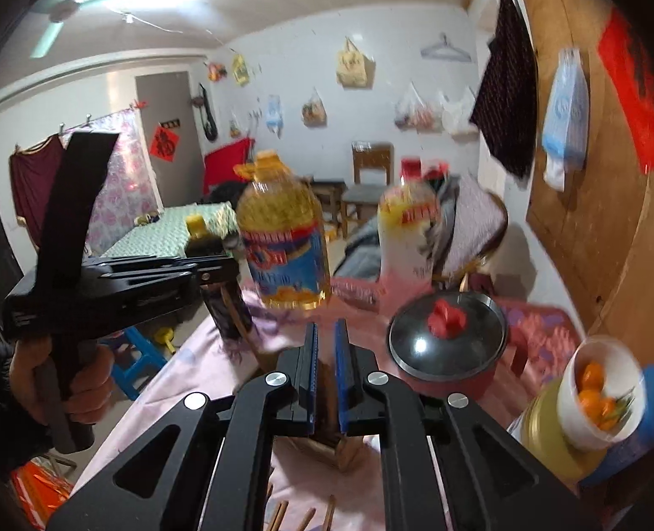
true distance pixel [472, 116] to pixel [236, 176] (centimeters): 221
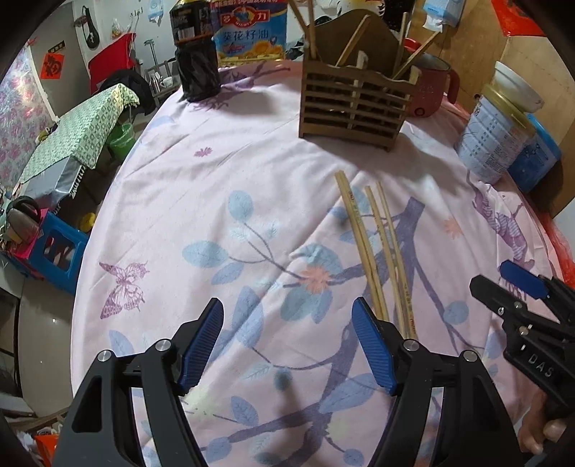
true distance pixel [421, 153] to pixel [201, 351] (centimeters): 38
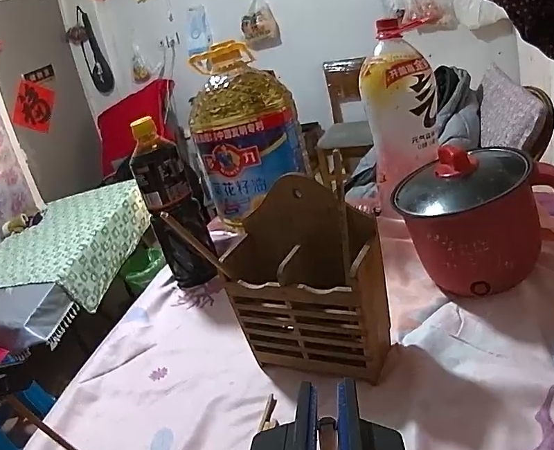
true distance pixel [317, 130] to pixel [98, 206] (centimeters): 135
